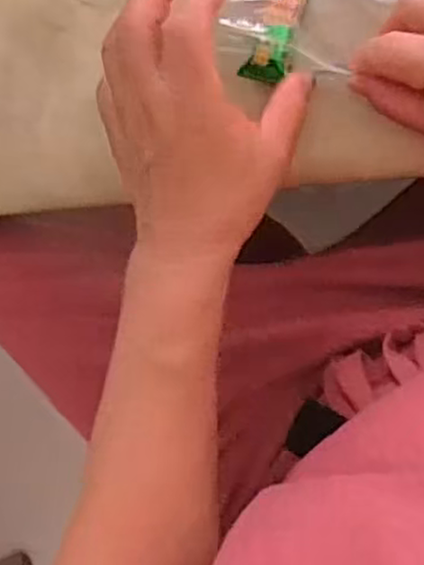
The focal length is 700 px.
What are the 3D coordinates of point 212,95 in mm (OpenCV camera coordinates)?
(0, -85, 312)

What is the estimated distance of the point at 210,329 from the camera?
0.343 meters

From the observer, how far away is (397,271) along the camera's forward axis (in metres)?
0.458

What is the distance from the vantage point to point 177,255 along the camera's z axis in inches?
13.04

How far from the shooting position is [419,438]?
0.994 ft

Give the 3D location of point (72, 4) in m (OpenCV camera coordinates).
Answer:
(-0.081, -0.161, 0.396)

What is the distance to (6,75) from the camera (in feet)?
1.351

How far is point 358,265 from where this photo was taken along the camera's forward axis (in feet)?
1.539

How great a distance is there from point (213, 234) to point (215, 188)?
0.022 metres

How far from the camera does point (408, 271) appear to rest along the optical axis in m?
0.456

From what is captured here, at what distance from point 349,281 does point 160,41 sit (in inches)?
8.47

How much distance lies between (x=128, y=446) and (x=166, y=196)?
4.69 inches

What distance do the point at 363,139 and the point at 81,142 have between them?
0.540 feet

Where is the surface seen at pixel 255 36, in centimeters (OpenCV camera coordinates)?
(2.2, -12.8, 35.1)

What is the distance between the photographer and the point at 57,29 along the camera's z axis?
1.312ft

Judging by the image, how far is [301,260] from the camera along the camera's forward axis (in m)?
0.479
